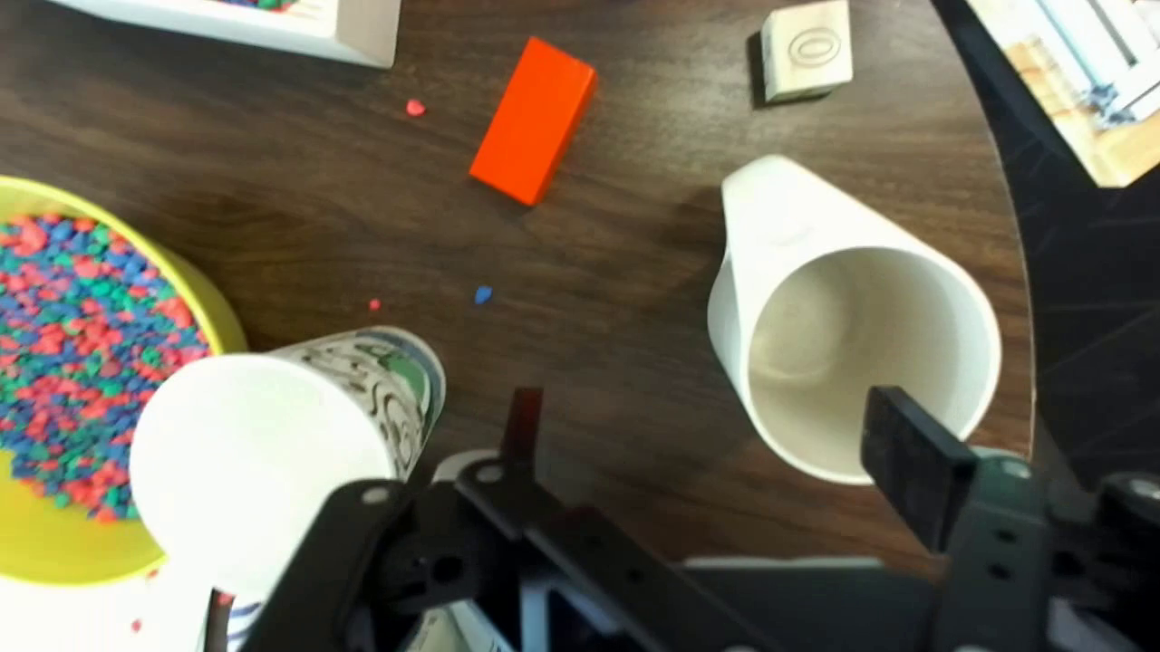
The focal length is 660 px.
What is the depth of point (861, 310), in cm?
29.9
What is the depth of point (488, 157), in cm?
26.9
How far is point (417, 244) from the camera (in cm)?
30.8
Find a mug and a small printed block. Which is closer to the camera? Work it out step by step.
Mug: at (847, 311), depth ≈ 30.0 cm
Small printed block: at (807, 57), depth ≈ 25.5 cm
Depths: 25.5 < 30.0
Answer: small printed block
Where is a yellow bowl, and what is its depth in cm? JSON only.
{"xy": [66, 551], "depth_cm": 30.1}
